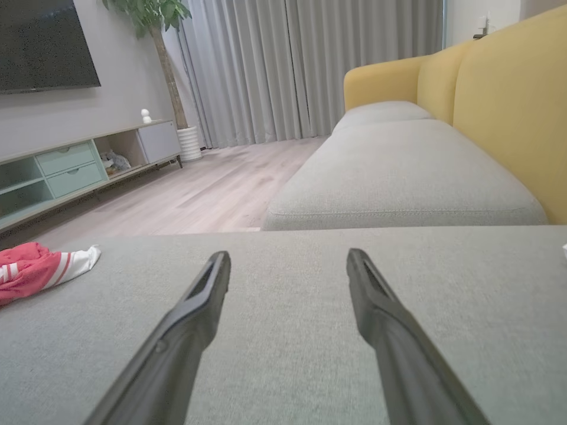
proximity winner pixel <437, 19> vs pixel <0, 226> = pixel <0, 226>
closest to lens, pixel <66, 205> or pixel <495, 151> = pixel <495, 151>
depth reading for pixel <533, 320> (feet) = 0.7
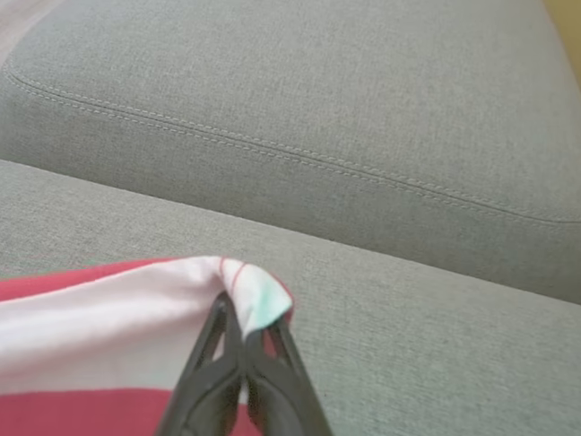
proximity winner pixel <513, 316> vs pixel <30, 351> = pixel <30, 351>
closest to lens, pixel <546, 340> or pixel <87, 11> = pixel <546, 340>
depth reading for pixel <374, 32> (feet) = 1.5
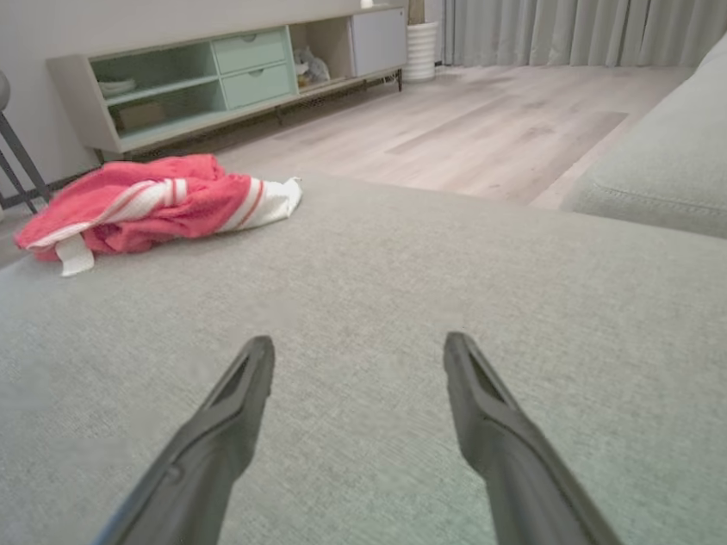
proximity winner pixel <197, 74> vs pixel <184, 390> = pixel <184, 390>
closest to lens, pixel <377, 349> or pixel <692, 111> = pixel <377, 349>
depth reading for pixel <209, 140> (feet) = 7.9
